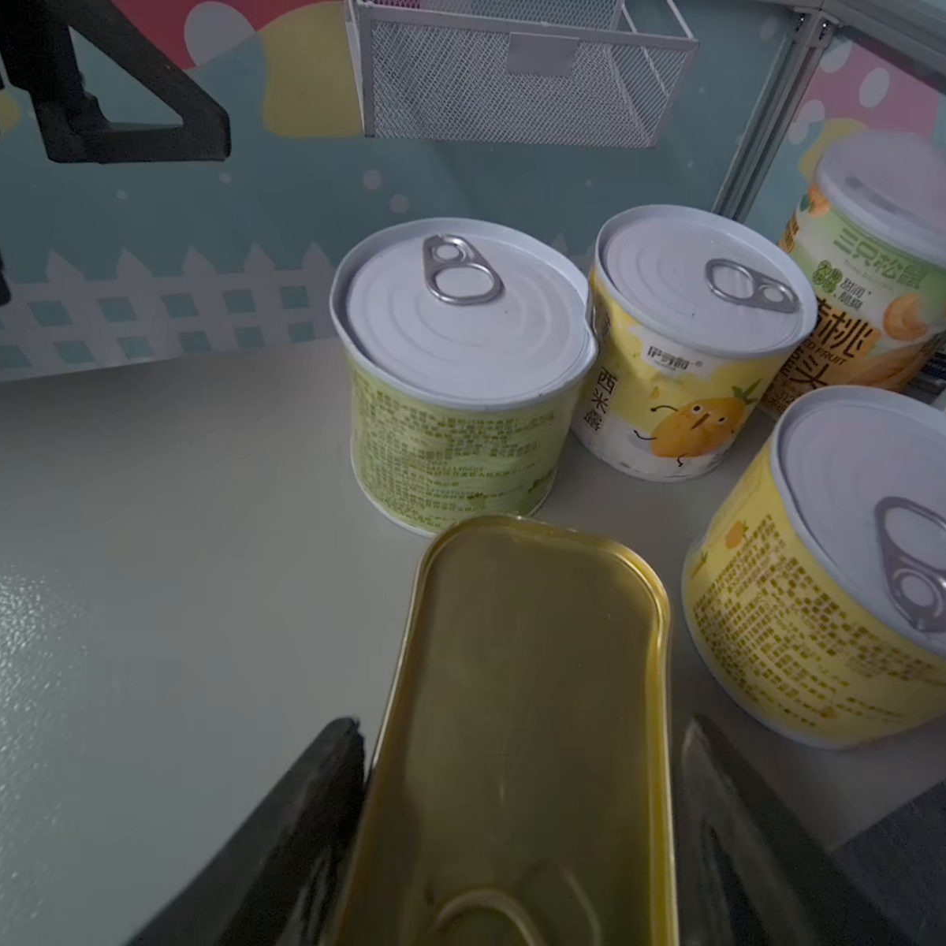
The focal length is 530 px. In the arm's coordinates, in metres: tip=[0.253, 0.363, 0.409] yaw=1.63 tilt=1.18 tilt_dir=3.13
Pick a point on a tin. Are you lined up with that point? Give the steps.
Tin: pixel (540, 656)
Where the gripper would land, going straight down: (516, 755)
Gap right in the image ≈ 0.004 m
Gap up in the image ≈ 0.016 m
Image right, in the arm's axes = (cos(yaw), sin(yaw)) = (cos(1.63), sin(1.63)) = (-0.059, 0.998)
Image up, in the arm's axes = (-sin(yaw), cos(yaw)) = (-0.998, -0.059)
Move = gap right · image right + gap up · image up = 0.004 · (-0.059, 0.998) + 0.016 · (-0.998, -0.059) = (-0.016, 0.003) m
Goal = tip + move = (0.253, 0.363) + (-0.016, 0.003) = (0.237, 0.366) m
Distance to move = √((-0.016)² + 0.003²) = 0.016 m
Lined up (within 0.02 m)? 0.016 < 0.02, so yes
